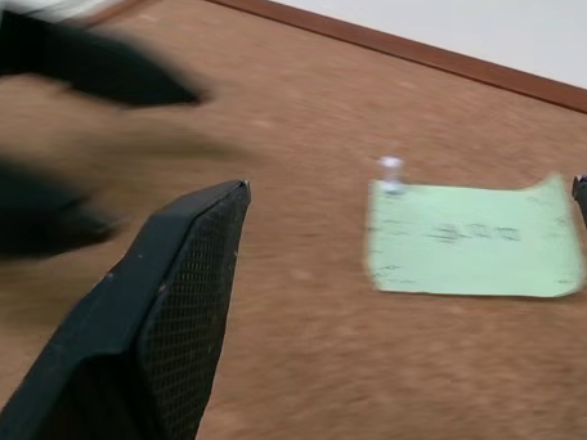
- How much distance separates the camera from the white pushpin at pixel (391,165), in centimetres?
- 19.1 centimetres
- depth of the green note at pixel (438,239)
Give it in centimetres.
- 18.0 centimetres
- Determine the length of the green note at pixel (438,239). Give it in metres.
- 0.075 metres
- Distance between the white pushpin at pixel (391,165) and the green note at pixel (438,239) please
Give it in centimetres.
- 3.3 centimetres
